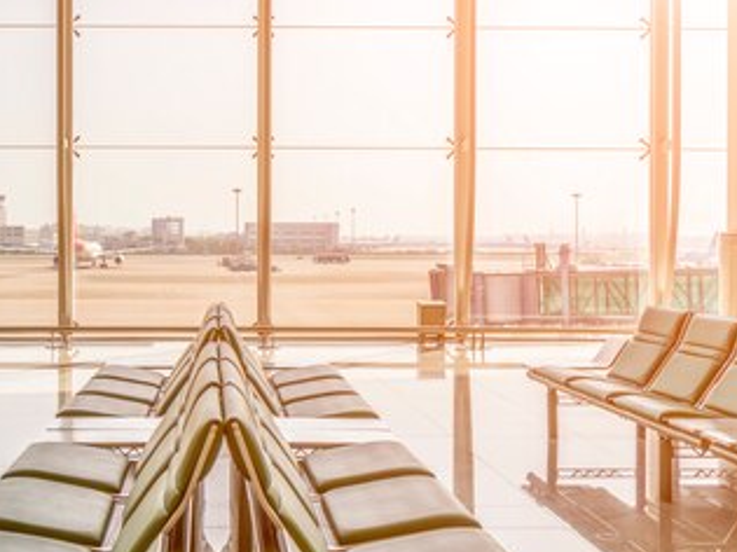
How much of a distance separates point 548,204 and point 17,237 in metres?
6.26

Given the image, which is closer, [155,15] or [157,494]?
[157,494]

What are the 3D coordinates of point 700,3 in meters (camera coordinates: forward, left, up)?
(11.36, -3.69, 3.08)

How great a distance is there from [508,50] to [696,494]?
7.05 meters

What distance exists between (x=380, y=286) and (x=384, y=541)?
9888 mm

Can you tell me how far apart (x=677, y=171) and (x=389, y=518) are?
9.18 meters

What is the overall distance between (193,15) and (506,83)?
368 cm

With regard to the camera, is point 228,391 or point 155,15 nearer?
point 228,391

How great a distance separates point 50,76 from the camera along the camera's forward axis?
10328 millimetres

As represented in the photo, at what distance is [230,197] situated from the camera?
10776 millimetres

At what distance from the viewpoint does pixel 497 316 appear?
11604 millimetres

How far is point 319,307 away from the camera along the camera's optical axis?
11.7 m

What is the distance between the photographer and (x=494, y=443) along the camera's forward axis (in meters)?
6.33

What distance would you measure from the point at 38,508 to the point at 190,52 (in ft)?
27.7

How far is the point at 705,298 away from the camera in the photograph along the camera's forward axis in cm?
1205

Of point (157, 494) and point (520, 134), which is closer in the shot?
point (157, 494)

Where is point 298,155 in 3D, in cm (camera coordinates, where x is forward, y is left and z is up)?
(1076, 81, 137)

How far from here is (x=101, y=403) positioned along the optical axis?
16.0 ft

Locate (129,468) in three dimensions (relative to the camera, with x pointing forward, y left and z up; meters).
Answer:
(3.66, 0.95, -0.77)

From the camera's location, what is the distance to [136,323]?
10.7 m

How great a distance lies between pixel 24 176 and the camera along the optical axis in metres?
10.3
